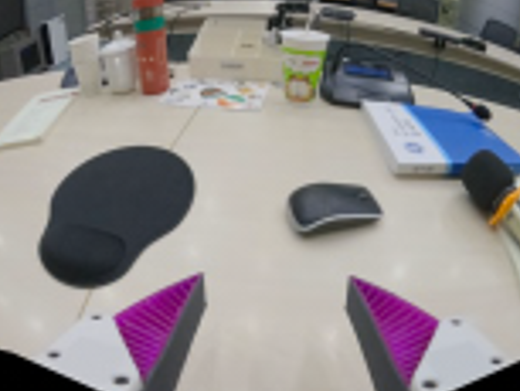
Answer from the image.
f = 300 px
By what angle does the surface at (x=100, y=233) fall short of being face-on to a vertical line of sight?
12 deg
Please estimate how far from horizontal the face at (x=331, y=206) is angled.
5 deg
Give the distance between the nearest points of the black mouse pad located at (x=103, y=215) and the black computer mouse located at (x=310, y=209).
11.1 cm
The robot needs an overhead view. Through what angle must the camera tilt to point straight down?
47 deg
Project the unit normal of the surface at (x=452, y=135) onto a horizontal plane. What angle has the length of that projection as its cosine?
88 deg
